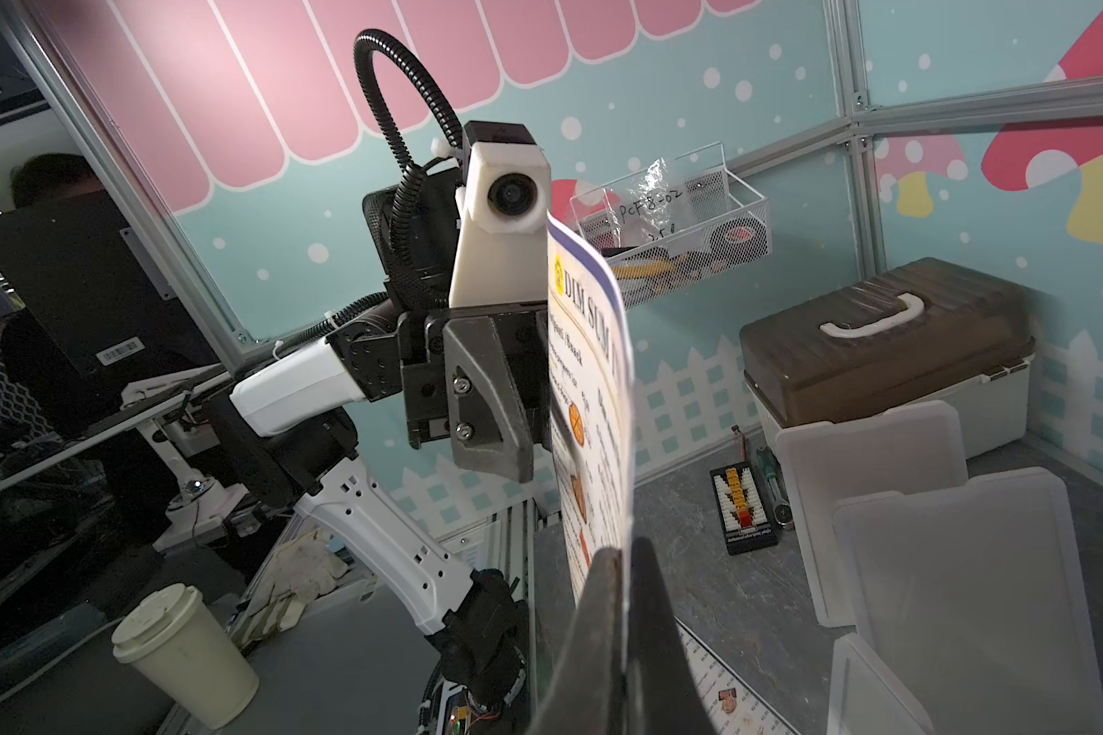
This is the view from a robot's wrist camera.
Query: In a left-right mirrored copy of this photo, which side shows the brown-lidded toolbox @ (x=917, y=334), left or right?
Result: Left.
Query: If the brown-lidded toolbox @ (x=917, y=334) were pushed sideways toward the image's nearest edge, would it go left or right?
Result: Right.
